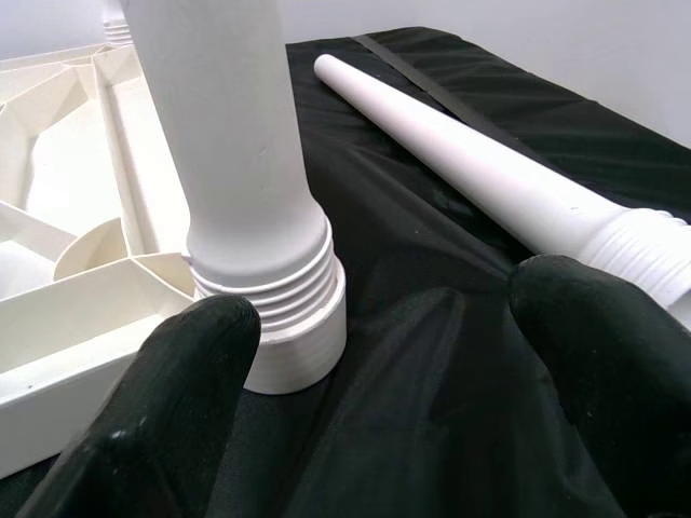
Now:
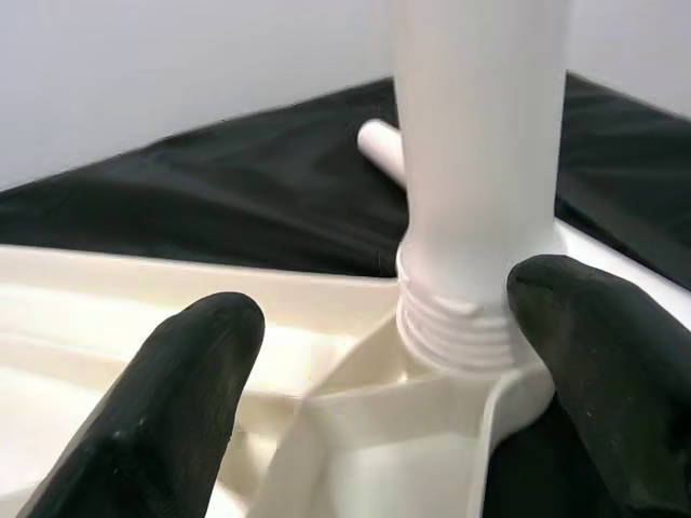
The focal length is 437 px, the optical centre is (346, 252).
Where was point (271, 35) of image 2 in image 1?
out of view
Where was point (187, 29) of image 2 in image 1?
out of view
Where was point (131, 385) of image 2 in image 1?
on the gripper
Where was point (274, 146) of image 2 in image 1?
hidden
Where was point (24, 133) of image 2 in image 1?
[97, 29]
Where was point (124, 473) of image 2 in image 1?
on the gripper
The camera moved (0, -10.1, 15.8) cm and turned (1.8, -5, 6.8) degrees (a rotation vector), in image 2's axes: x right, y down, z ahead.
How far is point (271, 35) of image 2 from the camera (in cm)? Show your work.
In image 1: out of view, so can't triangulate
Estimated depth ≈ 33.6 cm
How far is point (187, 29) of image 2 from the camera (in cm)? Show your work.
In image 1: out of view, so can't triangulate
Estimated depth ≈ 32.4 cm
